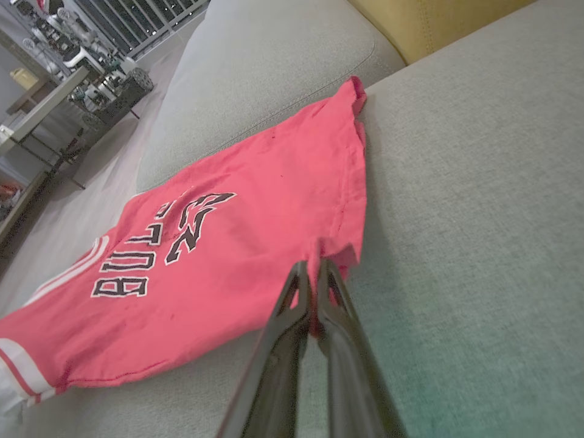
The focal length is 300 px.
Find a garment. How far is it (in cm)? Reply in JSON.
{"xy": [172, 288], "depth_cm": 25.1}
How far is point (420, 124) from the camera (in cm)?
24.9
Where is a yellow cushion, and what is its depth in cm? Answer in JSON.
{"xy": [421, 25], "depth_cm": 41.8}
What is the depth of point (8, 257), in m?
1.923
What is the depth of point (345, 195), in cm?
21.2
